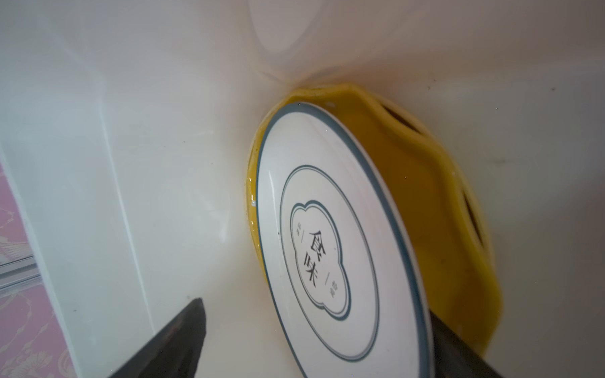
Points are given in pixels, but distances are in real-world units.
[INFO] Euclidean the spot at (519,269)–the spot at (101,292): 10.5in
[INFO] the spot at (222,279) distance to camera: 9.0in
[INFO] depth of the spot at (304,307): 6.8in
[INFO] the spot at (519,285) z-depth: 4.5in
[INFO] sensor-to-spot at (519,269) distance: 4.4in
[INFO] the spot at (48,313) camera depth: 16.2in
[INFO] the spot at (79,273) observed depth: 6.4in
